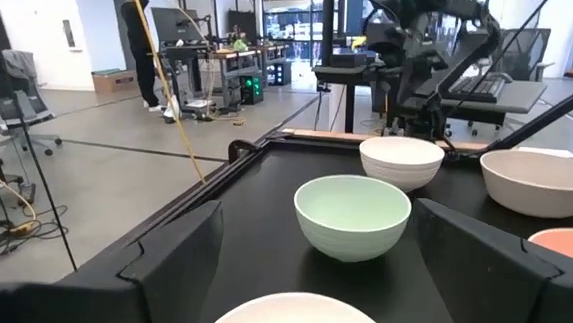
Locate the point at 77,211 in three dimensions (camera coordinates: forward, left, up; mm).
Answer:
(2306, 1489, -357)

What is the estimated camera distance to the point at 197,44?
424.4cm

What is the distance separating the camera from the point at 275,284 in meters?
0.389

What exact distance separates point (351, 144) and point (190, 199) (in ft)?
1.448

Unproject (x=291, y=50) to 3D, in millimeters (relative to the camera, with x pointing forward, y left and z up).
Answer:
(5738, -90, 1974)

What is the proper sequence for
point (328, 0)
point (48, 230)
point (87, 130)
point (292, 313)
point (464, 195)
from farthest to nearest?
point (87, 130)
point (48, 230)
point (328, 0)
point (464, 195)
point (292, 313)

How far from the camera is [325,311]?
0.269 m

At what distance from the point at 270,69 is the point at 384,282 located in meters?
5.780

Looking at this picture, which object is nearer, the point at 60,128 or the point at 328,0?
the point at 328,0

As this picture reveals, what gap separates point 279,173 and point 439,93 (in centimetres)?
39.6

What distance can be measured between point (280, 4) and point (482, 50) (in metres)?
5.364

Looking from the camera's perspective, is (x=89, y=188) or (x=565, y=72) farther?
(x=565, y=72)

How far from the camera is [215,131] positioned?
157.63 inches

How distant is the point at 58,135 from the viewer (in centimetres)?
403.9

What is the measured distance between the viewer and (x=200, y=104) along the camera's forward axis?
4.585 meters

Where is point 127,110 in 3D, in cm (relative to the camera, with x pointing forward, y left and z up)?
(511.4, 251.1, 80.6)

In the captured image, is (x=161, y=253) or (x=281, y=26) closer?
(x=161, y=253)

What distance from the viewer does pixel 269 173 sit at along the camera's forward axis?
69.3 cm

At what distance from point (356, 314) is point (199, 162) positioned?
116.46 inches

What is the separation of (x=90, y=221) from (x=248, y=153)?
75.04 inches

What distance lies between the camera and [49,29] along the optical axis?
5511 mm

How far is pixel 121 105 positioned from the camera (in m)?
5.412

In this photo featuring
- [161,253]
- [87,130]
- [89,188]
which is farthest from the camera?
[87,130]
